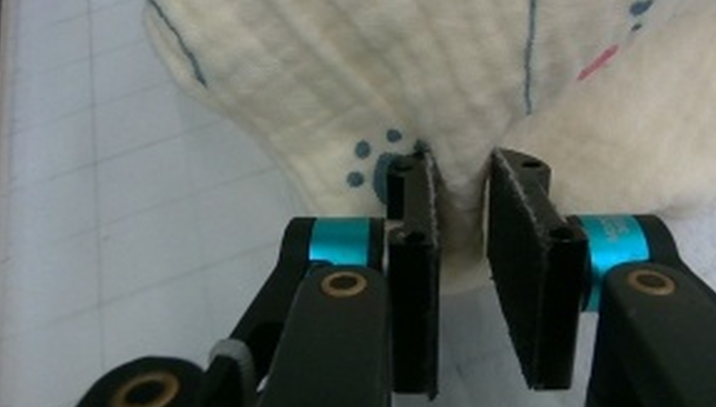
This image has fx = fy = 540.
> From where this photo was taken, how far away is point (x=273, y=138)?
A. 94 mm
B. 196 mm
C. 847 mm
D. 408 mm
A. 94 mm
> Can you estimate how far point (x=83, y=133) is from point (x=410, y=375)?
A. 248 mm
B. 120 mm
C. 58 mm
B. 120 mm
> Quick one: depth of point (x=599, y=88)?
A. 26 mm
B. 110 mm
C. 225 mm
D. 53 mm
B. 110 mm
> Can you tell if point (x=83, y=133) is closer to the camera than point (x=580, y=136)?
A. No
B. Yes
A. No
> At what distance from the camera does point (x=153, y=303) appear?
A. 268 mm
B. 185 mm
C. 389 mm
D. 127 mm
D. 127 mm
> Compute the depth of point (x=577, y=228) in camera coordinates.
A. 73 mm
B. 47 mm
A. 73 mm
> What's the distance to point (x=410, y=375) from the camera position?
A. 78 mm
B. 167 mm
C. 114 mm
A. 78 mm
